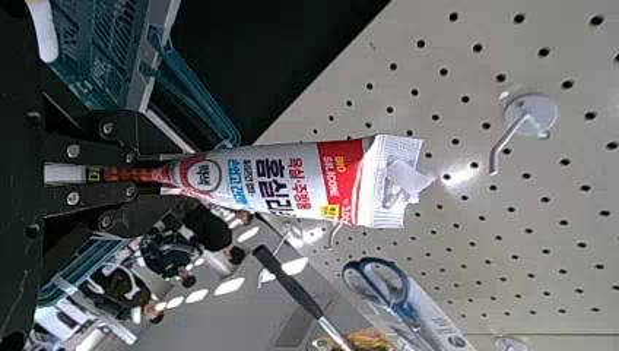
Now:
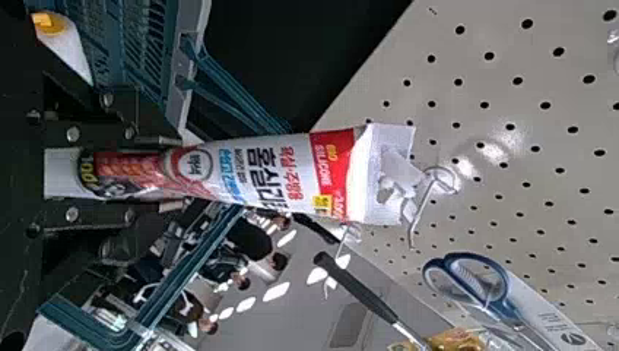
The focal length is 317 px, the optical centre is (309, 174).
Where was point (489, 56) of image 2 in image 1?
[415, 92]
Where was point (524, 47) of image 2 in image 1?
[441, 90]
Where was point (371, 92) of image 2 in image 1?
[319, 107]
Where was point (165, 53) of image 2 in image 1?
[133, 40]
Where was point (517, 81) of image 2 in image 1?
[435, 117]
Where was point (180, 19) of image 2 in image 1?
[149, 12]
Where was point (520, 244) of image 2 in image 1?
[433, 259]
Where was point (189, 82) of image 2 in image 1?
[152, 70]
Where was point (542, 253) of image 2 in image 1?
[450, 269]
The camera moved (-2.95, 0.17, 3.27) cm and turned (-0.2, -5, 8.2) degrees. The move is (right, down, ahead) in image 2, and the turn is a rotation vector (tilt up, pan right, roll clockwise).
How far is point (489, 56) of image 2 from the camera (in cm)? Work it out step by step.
In image 1: (415, 92)
Lens distortion: small
Without the rotation = (415, 92) rotated by (0.2, 5, -8.2) degrees = (433, 71)
Shift in x = 433 - 489 = -56 px
Pixels from centre = 433 - 309 = 124 px
Depth = (focal length * move right - pixels from centre * move ahead) / shift = (317 * (-2.95) - 124 * 3.27) / (-56) = (-935.15 - 405.48) / (-56) = -1340.63 / (-56) = 23.9 cm
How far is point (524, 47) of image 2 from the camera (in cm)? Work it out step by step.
In image 1: (441, 90)
Lens distortion: small
Without the rotation = (441, 90) rotated by (0.2, 5, -8.2) degrees = (461, 65)
Shift in x = 461 - 524 = -63 px
Pixels from centre = 461 - 309 = 152 px
Depth = (focal length * move right - pixels from centre * move ahead) / shift = (317 * (-2.95) - 152 * 3.27) / (-63) = (-935.15 - 497.04) / (-63) = -1432.19 / (-63) = 22.7 cm
